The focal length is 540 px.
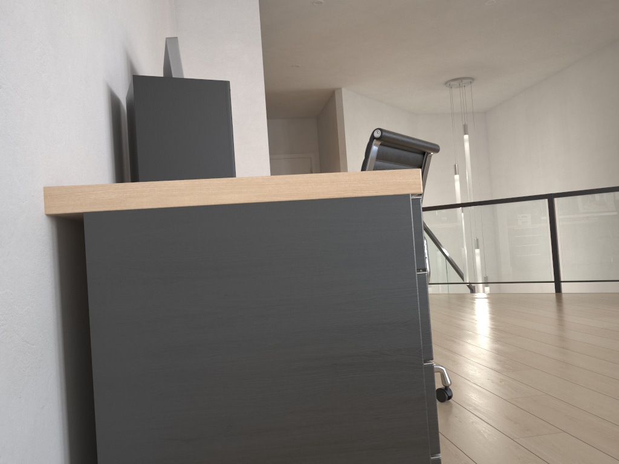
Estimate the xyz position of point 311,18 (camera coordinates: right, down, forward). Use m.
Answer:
(0.02, -1.94, 4.86)

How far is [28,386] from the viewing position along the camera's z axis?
0.70 meters

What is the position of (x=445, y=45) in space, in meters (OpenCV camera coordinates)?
(1.46, -2.01, 5.78)

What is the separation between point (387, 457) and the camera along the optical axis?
2.85 ft

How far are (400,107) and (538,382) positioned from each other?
6.61 metres

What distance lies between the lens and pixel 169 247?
831 mm

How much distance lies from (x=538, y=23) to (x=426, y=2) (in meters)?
1.43

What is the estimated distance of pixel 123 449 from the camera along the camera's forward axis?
81cm

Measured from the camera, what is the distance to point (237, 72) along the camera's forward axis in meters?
3.88

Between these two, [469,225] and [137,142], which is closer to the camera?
[137,142]

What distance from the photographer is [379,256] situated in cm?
88

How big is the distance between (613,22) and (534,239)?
7.70 feet

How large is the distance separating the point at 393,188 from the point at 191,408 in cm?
47

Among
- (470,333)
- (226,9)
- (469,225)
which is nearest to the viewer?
(470,333)

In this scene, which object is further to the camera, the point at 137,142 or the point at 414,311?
the point at 137,142

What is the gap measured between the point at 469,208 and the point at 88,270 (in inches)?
217

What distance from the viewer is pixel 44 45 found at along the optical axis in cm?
85

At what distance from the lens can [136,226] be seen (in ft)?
2.71

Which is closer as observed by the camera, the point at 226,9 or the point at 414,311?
the point at 414,311

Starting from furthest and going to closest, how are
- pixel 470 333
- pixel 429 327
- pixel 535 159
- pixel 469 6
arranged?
1. pixel 535 159
2. pixel 469 6
3. pixel 470 333
4. pixel 429 327

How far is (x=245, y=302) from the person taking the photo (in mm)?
845

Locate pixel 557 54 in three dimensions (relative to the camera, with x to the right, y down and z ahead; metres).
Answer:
(2.94, -2.10, 6.34)

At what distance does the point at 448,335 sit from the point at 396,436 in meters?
2.73
